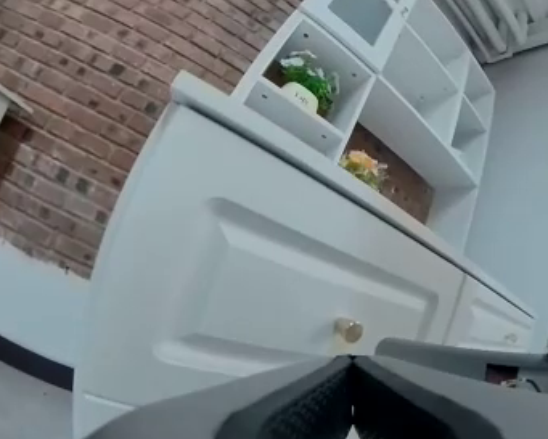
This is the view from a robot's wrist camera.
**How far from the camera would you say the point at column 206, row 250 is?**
approx. 6.8 inches

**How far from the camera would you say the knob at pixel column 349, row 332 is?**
approx. 7.3 inches

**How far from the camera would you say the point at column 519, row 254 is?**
approx. 30.3 inches

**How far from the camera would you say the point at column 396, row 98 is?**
approx. 27.3 inches

